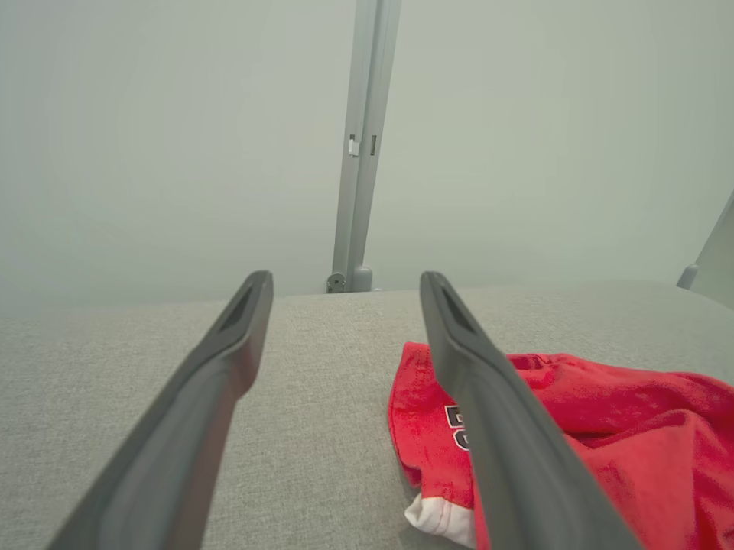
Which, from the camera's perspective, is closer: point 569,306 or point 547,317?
point 547,317

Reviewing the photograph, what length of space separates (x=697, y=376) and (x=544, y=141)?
0.66m

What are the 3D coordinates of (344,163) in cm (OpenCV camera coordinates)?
(-3.8, -19.3, 64.2)

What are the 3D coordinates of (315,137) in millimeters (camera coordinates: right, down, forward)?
(-84, -226, 602)

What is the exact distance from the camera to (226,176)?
1.924ft

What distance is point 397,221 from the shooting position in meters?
0.74

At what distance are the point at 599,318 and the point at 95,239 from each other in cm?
72.4

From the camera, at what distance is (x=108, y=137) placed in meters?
0.51

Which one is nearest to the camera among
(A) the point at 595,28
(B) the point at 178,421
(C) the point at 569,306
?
(B) the point at 178,421

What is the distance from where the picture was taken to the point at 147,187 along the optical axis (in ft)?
1.82

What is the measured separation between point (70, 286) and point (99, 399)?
469 mm

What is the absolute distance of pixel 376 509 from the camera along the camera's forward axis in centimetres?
21.2

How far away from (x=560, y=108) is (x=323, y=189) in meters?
0.48

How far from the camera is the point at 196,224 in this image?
606 millimetres

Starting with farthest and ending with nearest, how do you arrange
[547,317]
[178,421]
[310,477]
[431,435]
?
[547,317] → [431,435] → [310,477] → [178,421]

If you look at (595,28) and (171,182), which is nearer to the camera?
(171,182)

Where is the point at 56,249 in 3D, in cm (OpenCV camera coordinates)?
(-50.0, -4.1, 55.2)

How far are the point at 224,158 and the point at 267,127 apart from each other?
85 mm

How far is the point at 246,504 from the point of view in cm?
20.2

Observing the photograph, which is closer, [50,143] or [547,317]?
[547,317]

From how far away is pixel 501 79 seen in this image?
0.66 metres

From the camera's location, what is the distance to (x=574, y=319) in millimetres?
442

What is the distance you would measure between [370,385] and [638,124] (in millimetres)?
847
